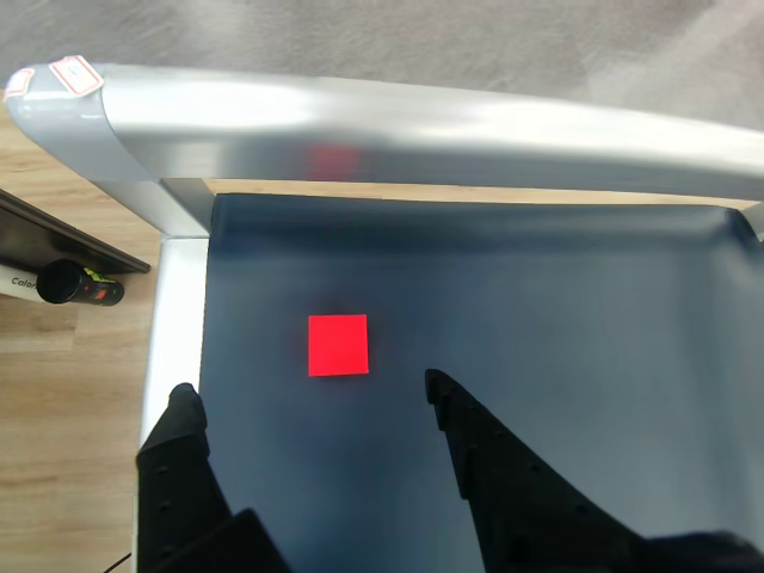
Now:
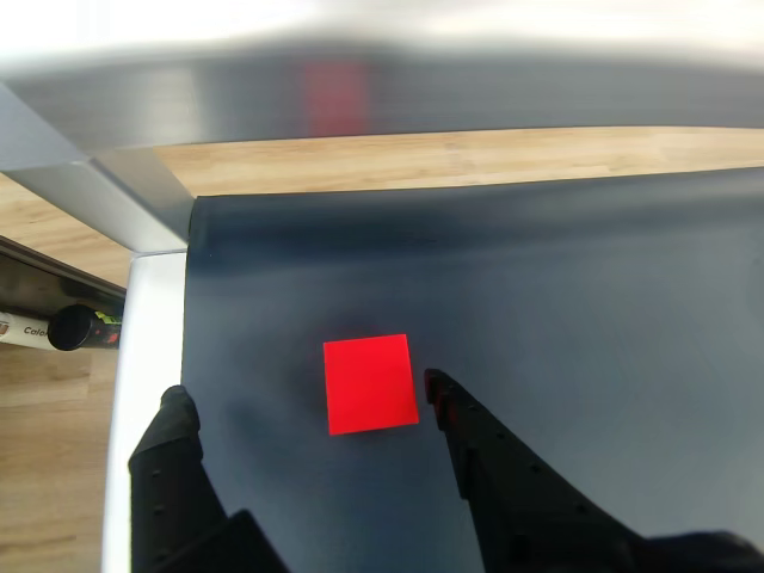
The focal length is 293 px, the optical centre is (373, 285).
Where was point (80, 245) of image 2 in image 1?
[66, 199]
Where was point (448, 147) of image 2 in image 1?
hidden
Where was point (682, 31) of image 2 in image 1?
[559, 138]
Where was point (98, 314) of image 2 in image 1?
[87, 271]
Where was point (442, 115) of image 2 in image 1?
[401, 175]
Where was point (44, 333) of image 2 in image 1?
[32, 285]
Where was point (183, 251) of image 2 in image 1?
[205, 237]
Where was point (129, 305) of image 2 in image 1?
[161, 275]
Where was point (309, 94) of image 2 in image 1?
[314, 159]
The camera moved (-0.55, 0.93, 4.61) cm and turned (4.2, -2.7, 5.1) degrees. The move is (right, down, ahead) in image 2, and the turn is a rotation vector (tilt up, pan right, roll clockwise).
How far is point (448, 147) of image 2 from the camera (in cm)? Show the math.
Same point in image 1: hidden, so can't triangulate
Estimated depth: about 108.4 cm
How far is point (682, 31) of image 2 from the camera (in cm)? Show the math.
Same point in image 1: (559, 138)
Lens distortion: too large to triangulate
Estimated depth: about 7.4 cm
